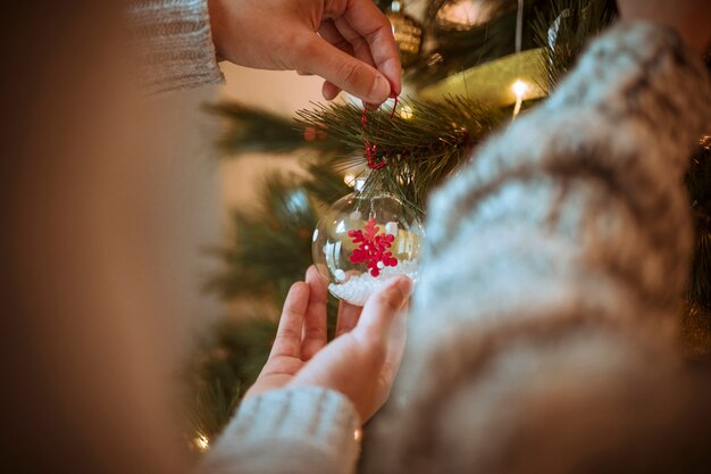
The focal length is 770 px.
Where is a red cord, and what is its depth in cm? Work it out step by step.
Location: (374, 144)
Edge pixels: (370, 168), (393, 96)
Apparent size = √((393 - 370)² + (168 - 96)²) = 76 px
True size ≈ 5.0 cm
Distance = focal length × true size / apparent size = 770 × 5.0 / 76 = 50.7 cm
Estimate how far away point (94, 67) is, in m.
0.333
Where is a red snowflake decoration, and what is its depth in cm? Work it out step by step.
Location: (373, 248)
Edge pixels: (361, 231), (383, 267)
Apparent size = √((383 - 361)² + (267 - 231)²) = 42 px
True size ≈ 2.9 cm
Distance = focal length × true size / apparent size = 770 × 2.9 / 42 = 53.2 cm
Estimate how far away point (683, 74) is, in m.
0.295
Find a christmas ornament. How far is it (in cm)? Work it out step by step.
Location: (366, 243)
Edge pixels: (326, 277), (411, 209)
Apparent size = √((411 - 326)² + (277 - 209)²) = 109 px
True size ≈ 7.5 cm
Distance = focal length × true size / apparent size = 770 × 7.5 / 109 = 53.0 cm
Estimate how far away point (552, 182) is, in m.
0.276
